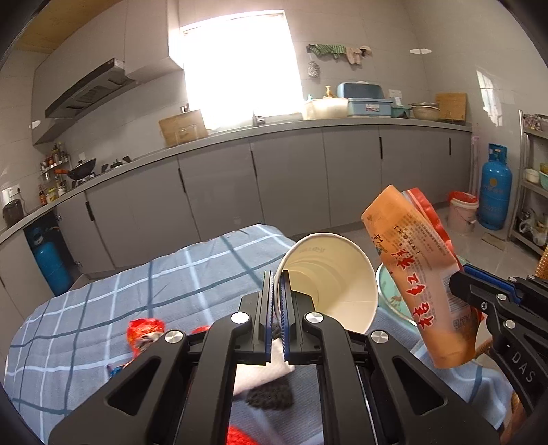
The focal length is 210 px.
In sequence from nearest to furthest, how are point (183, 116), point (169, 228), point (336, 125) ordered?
1. point (336, 125)
2. point (169, 228)
3. point (183, 116)

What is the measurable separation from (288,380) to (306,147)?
115.6cm

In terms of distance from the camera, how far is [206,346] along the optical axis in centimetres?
6.1

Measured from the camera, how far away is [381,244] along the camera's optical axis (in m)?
0.164

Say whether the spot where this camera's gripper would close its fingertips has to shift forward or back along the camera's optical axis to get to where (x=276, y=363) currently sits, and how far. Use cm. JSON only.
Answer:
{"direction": "forward", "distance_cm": 3.9}

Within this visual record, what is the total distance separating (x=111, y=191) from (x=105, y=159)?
745mm

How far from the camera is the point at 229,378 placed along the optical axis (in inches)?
2.04

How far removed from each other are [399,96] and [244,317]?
2.341 meters

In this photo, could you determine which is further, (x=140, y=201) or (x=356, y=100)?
(x=356, y=100)

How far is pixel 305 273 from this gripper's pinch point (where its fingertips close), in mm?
32

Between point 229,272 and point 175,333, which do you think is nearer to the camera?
point 175,333

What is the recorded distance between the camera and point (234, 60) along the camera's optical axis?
1.321 meters

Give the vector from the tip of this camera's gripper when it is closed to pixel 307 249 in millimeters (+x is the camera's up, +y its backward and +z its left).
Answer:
(19, -3, -21)

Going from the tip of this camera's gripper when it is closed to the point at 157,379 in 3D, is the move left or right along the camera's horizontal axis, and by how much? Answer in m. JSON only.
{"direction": "left", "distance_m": 0.035}

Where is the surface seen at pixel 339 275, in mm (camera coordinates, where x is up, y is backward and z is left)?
(-36, -143, -47)

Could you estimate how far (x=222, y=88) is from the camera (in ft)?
4.623

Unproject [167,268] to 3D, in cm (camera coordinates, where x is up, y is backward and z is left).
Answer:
(-10.1, -44.2, 25.0)

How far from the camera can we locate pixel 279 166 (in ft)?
3.866

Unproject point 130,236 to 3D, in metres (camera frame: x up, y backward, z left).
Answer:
(-0.076, -1.216, 0.995)

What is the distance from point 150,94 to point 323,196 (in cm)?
165.4

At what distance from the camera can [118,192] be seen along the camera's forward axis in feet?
3.581

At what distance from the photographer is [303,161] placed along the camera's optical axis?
1186mm

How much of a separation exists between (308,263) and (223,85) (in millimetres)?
1759

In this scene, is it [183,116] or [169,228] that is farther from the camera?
[183,116]

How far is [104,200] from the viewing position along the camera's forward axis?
109.0 cm

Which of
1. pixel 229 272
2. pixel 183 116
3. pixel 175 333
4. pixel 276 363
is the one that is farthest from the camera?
pixel 183 116

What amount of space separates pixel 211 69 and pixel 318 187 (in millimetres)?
1308
